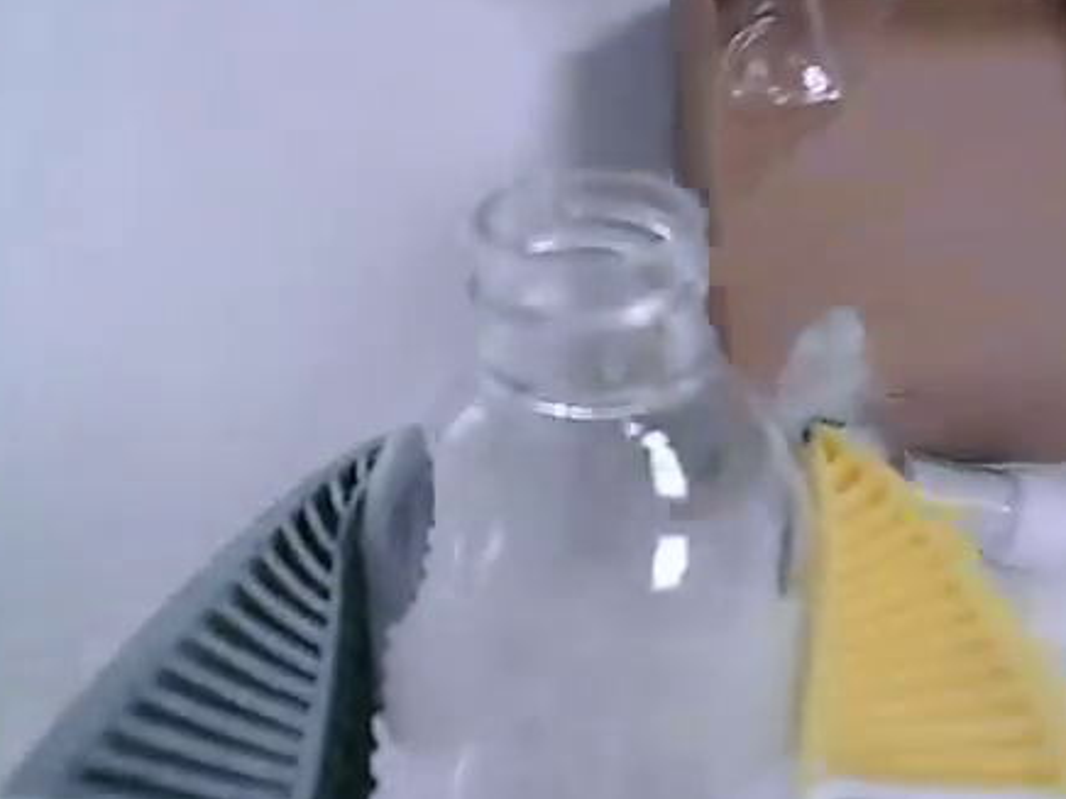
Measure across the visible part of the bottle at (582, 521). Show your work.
Actual size ≈ 5.0 cm
Edges: (370, 521), (798, 521)
Size in pixels = 798 − 370 = 428 px
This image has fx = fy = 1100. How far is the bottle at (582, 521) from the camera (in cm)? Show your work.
Depth = focal length × actual size / size in pixels = 1100 × 5.0 / 428 = 12.9 cm
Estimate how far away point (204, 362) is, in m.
0.287
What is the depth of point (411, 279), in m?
0.298
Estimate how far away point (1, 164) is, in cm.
32.3
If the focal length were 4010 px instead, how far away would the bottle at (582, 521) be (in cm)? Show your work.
Depth = focal length × actual size / size in pixels = 4010 × 5.0 / 428 = 46.8 cm
